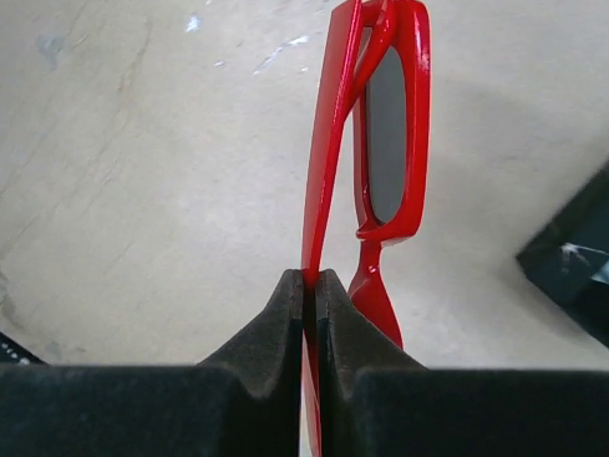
**Question:** Camera-to-spot at (168, 287) range?
**Answer:** 10.7 in

**Question:** Camera-to-spot at (6, 441) range?
**Answer:** 1.3 in

**Question:** Camera-to-spot at (282, 79) range?
**Answer:** 9.1 in

**Question:** Camera-to-spot at (117, 335) range?
**Answer:** 11.4 in

**Question:** Camera-to-spot at (508, 306) range?
**Answer:** 8.9 in

**Question:** Camera-to-spot at (435, 5) range?
**Answer:** 8.2 in

**Question:** How far is the spot at (18, 253) from where the picture was taken?
**Answer:** 11.7 in

**Question:** What's the 3D distance the spot at (508, 306) to the spot at (282, 79)?
**Answer:** 5.9 in

